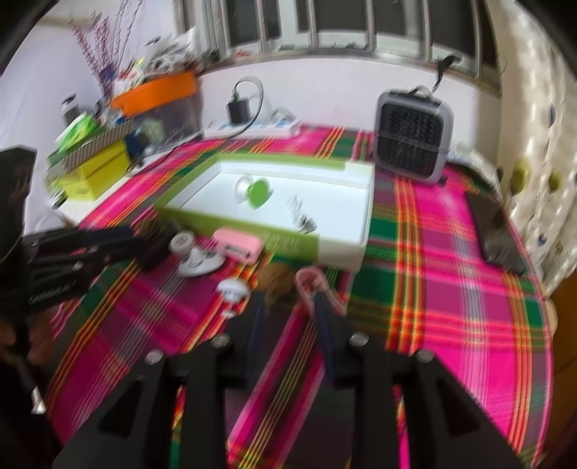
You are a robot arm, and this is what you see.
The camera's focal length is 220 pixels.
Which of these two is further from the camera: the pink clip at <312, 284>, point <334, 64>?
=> Point <334, 64>.
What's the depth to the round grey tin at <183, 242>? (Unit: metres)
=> Around 0.203 m.
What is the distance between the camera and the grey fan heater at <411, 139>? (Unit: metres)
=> Around 0.250 m.
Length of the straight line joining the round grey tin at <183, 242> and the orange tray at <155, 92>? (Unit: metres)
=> Around 0.494 m.
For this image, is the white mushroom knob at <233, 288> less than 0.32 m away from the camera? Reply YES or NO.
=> YES.
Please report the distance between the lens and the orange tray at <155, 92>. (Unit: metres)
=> Around 0.397 m.
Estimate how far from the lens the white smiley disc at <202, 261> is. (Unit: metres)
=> Around 0.179 m.
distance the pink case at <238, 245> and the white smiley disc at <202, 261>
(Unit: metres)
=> Around 0.036 m.
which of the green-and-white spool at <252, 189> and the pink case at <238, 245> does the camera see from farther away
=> The green-and-white spool.
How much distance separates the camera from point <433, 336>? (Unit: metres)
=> Around 0.133 m.
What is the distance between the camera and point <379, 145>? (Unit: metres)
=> Around 0.290 m.
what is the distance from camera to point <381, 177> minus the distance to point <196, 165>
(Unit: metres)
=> Around -0.091 m.
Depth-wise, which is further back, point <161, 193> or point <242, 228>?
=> Point <161, 193>.
